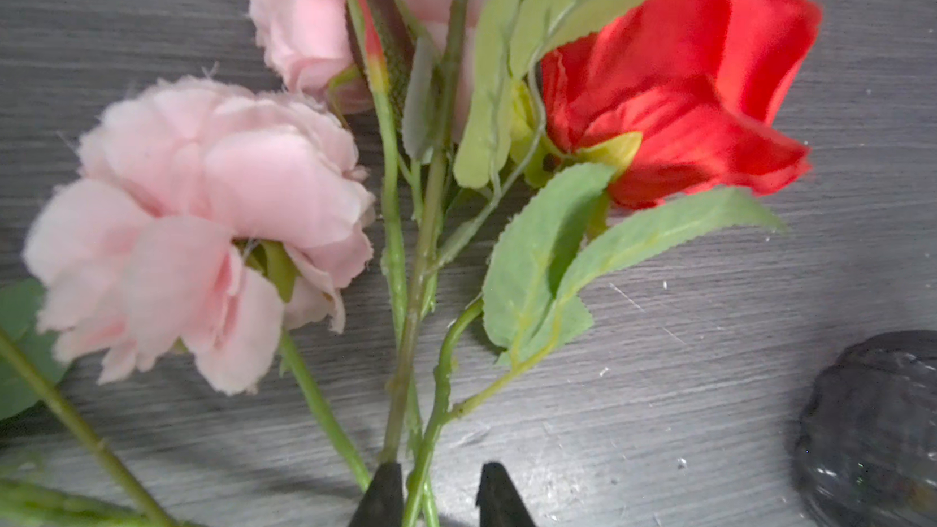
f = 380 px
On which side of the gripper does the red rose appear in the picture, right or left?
right
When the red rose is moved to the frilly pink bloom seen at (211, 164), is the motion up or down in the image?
down
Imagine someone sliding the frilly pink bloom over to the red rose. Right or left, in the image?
right
